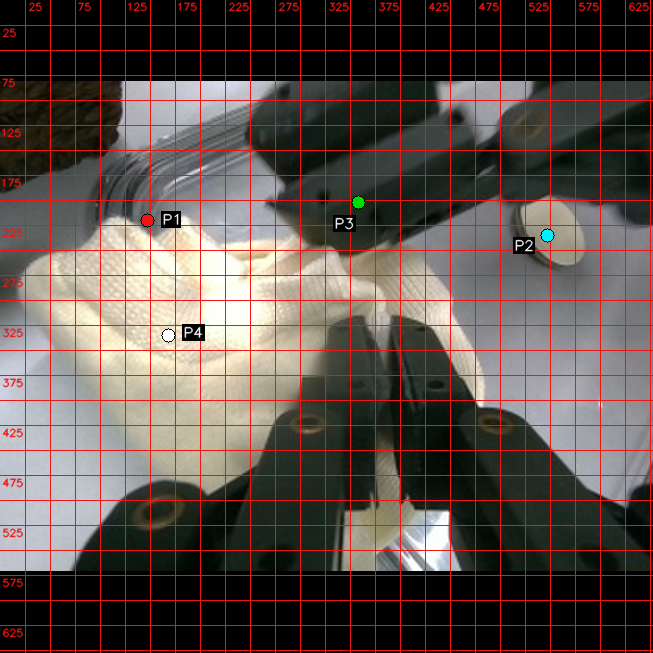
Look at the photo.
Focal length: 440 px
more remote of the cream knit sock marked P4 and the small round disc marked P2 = the small round disc
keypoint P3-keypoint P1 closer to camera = keypoint P3
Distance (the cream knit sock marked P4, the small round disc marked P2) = 166 millimeters
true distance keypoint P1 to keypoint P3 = 73 millimeters
